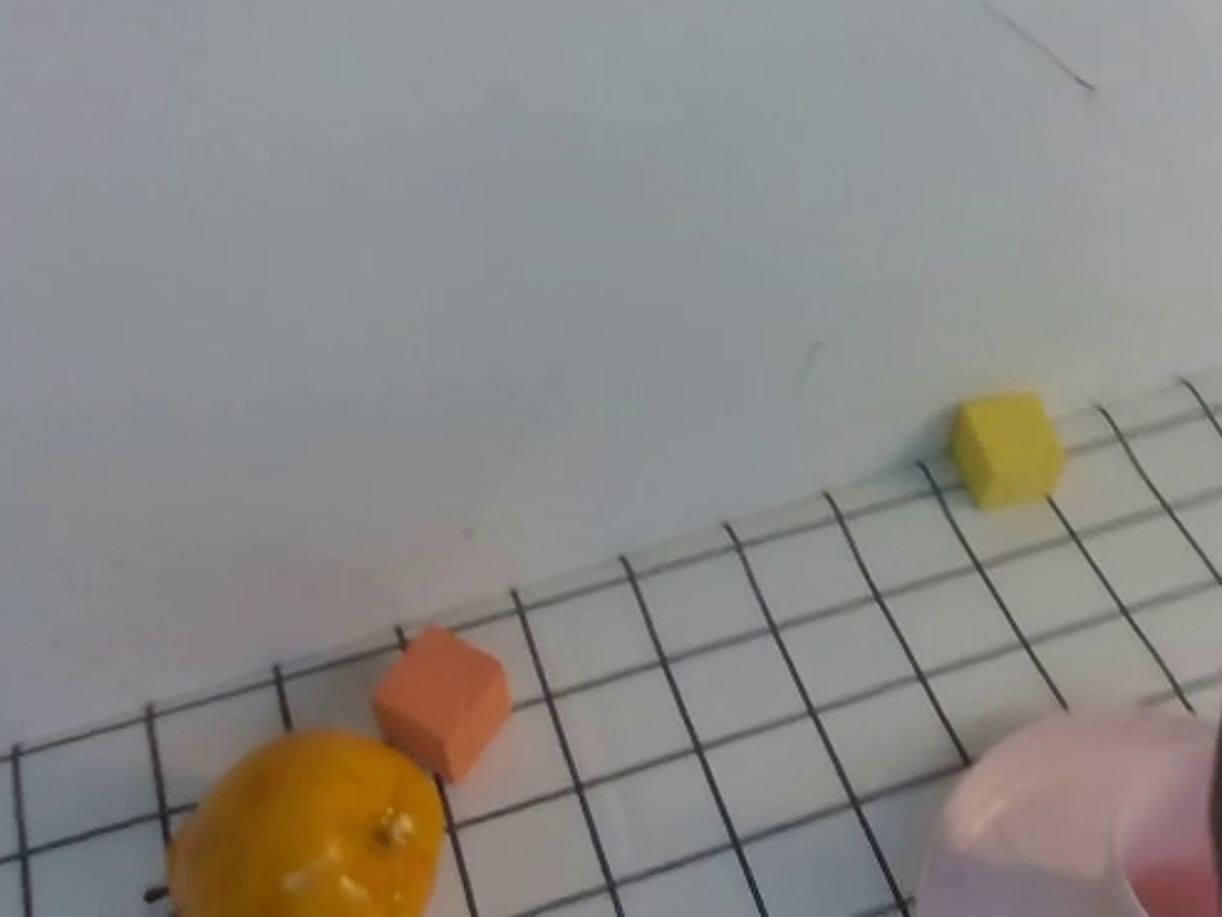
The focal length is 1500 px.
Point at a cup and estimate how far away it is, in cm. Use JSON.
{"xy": [1064, 831], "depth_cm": 57.1}
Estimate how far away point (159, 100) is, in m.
0.404
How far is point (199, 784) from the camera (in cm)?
57.3
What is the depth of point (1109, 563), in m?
0.667
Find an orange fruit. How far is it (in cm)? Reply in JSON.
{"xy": [306, 856], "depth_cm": 48.3}
